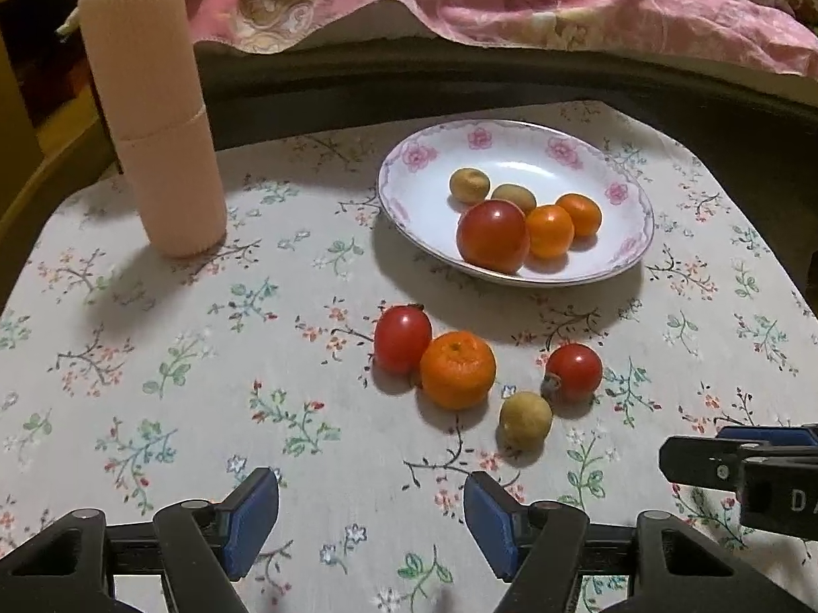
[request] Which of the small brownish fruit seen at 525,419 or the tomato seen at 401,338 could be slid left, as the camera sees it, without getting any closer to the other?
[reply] the tomato
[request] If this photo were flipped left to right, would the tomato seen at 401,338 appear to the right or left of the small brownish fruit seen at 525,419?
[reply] right
